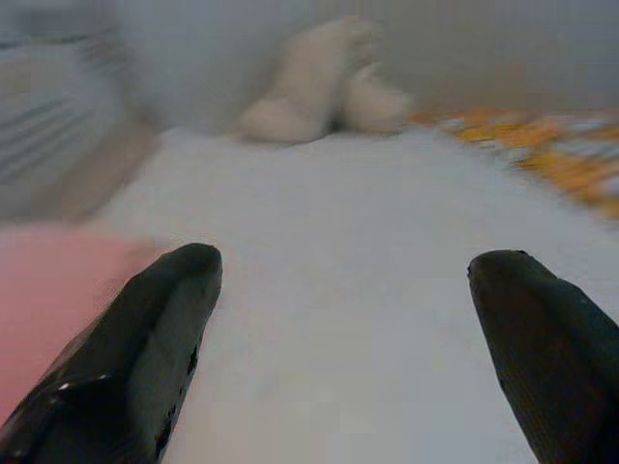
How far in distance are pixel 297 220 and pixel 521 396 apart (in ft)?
1.696

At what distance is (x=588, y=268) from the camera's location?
0.479m

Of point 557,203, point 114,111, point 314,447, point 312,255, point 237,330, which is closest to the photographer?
point 314,447

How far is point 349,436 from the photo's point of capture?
0.908 ft

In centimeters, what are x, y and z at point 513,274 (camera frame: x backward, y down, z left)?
(-8.5, 0.9, -4.3)

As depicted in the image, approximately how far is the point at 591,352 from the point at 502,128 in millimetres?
1162

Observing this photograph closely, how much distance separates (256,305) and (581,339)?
362mm

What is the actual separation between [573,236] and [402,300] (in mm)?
309

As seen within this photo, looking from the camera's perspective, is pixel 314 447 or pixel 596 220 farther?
pixel 596 220

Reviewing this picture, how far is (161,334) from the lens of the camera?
0.220ft

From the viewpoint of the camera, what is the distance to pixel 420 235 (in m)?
0.552

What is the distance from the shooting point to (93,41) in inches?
33.28

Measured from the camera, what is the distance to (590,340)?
0.063 meters

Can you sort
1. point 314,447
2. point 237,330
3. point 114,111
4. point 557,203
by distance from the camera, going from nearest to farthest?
point 314,447 < point 237,330 < point 557,203 < point 114,111

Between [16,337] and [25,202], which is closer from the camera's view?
[16,337]

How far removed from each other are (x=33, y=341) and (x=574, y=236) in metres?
0.622

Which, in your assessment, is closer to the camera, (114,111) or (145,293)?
(145,293)

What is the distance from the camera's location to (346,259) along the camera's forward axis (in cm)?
49.3

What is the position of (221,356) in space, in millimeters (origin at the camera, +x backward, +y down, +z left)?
(-342, 106, 79)

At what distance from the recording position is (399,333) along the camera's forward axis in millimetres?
372

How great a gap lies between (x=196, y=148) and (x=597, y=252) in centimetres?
80.0

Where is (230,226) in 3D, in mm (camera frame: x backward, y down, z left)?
(-569, -10, 119)

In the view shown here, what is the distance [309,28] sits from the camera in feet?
3.398
